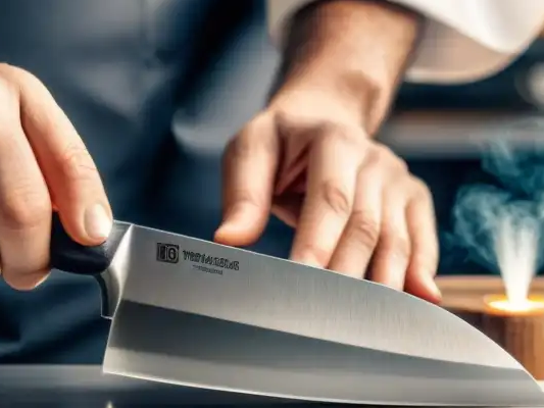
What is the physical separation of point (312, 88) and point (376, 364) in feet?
1.42

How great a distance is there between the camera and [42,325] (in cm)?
127

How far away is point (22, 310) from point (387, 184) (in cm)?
40

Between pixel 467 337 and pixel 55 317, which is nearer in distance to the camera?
pixel 467 337

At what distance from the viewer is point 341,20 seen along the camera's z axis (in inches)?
50.2

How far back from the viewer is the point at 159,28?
4.26 ft

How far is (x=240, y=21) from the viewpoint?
137cm

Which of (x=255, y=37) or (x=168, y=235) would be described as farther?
(x=255, y=37)

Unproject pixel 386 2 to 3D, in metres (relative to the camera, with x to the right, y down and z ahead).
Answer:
(0.11, -0.20, 1.31)

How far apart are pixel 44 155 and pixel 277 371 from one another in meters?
0.19

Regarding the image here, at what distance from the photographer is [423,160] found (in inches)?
103

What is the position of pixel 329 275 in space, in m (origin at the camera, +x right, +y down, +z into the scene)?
(0.03, 0.04, 0.80)

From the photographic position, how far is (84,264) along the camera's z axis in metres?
0.78

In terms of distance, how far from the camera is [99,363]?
1.29 meters

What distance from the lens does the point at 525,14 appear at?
4.66 feet

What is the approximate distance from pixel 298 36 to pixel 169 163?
0.18m

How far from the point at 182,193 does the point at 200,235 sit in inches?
2.2

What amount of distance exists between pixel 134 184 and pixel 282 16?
0.22 metres

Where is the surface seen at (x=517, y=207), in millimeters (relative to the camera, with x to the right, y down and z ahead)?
(271, 4, 1451)

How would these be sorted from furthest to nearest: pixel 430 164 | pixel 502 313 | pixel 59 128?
pixel 430 164 → pixel 502 313 → pixel 59 128

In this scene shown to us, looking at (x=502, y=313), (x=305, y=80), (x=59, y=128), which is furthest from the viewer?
(x=305, y=80)

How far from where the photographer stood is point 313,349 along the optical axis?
2.60 feet

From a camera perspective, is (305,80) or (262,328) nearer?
(262,328)
